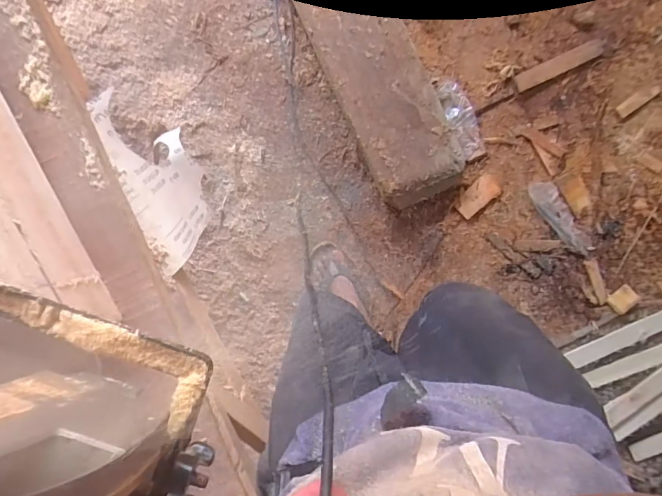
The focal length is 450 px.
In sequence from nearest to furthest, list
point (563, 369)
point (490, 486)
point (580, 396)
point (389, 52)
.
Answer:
point (490, 486) < point (580, 396) < point (563, 369) < point (389, 52)

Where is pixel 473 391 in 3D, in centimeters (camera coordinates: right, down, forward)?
(13.0, 13.2, 41.0)

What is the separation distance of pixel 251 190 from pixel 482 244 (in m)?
0.653

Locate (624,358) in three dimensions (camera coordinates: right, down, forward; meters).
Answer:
(0.795, 0.299, 1.209)

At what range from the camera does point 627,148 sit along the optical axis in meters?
1.219

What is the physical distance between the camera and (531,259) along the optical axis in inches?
48.45

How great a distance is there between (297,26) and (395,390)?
3.534 ft

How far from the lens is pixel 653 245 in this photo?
1204mm

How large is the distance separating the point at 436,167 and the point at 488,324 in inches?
25.59

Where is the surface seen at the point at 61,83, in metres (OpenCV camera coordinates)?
(-0.235, -0.144, 0.390)

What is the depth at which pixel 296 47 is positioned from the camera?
1190 millimetres

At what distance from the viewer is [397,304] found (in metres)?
1.227

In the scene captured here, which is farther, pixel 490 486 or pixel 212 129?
pixel 212 129

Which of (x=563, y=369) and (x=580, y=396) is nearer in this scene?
(x=580, y=396)

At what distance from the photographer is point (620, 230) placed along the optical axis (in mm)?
1222

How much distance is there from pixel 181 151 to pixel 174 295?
33.0cm

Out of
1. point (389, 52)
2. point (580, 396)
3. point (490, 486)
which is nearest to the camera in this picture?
point (490, 486)

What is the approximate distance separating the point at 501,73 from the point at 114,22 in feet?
3.418

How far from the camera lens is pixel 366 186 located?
121.8 centimetres

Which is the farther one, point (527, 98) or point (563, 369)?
point (527, 98)

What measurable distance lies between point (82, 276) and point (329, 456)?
248mm

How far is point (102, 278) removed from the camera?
0.395 metres

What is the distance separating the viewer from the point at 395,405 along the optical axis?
0.376 meters
